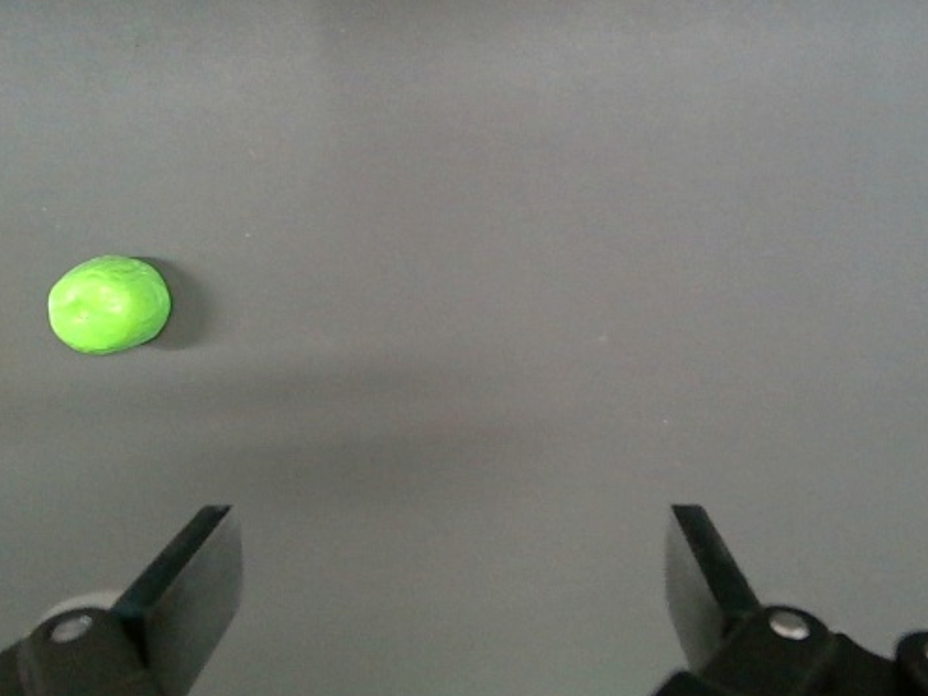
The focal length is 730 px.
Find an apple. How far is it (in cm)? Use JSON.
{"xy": [109, 302], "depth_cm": 52.1}
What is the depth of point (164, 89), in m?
0.556
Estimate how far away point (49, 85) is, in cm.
55.7
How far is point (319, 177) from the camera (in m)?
0.564
